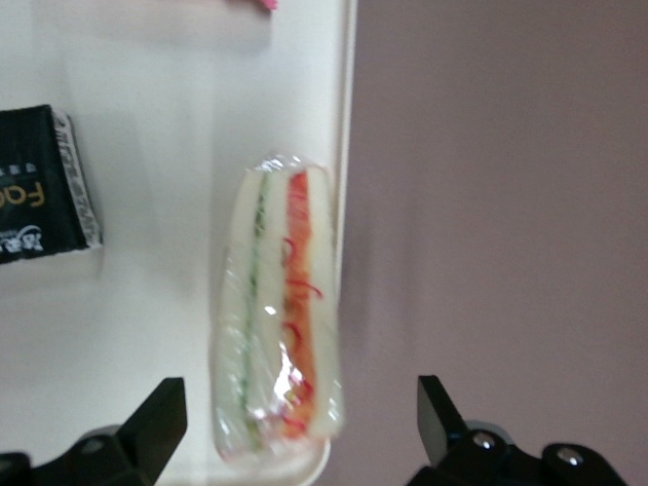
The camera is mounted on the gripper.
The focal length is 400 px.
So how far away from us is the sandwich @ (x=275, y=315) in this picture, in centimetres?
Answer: The depth is 17.2 cm.
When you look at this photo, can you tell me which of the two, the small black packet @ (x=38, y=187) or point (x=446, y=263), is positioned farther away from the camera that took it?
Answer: Point (x=446, y=263) is further away.
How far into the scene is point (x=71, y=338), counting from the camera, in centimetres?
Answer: That's 22.5 cm.
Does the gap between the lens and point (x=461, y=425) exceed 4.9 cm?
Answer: yes
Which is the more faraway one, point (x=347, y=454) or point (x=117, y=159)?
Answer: I think point (x=347, y=454).
